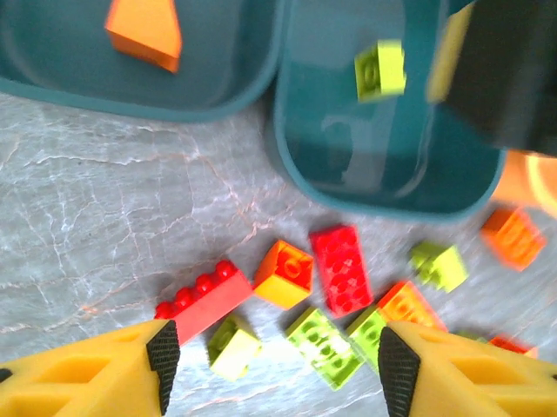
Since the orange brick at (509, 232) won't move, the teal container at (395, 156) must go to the right in the image to meet it.
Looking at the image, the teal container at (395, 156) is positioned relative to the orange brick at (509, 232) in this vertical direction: up.
